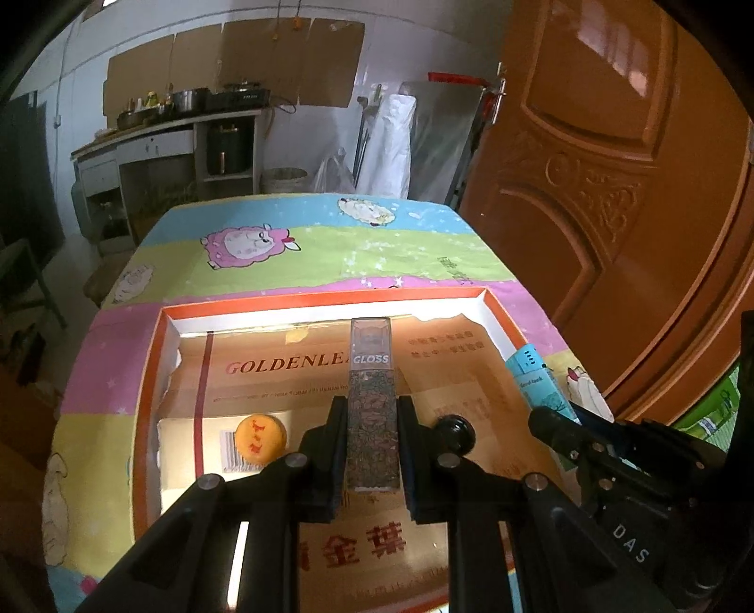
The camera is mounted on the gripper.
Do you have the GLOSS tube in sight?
Yep
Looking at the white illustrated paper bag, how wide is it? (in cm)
No white illustrated paper bag in view
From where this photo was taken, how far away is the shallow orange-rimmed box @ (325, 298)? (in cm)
23.3 centimetres
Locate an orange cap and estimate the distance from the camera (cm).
(260, 436), 15.1 centimetres
